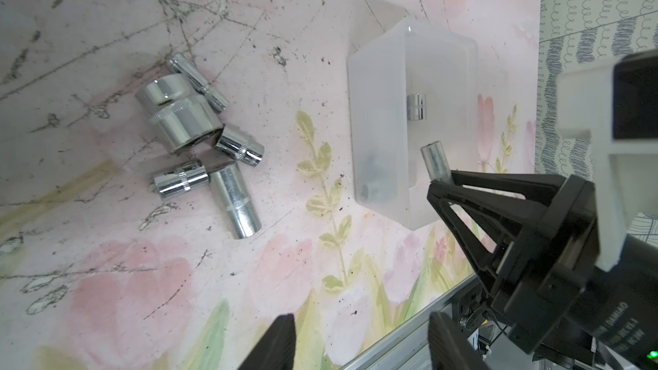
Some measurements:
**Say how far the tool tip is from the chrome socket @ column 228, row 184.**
Roughly 0.121 m.

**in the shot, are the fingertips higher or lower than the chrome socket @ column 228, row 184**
Lower.

